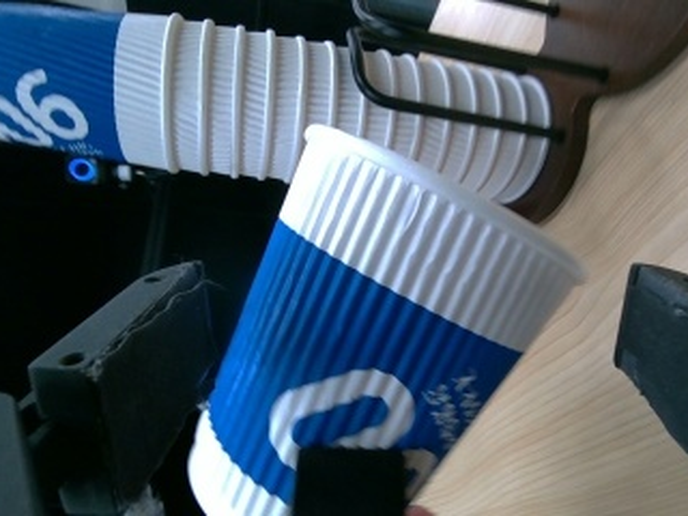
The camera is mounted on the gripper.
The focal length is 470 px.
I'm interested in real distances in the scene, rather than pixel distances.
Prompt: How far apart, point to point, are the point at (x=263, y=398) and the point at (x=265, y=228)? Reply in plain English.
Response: About 130.4 cm, straight-line.

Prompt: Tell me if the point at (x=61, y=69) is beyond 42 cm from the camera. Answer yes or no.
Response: no

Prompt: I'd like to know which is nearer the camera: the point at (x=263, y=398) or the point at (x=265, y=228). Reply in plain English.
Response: The point at (x=263, y=398), by the look of it.

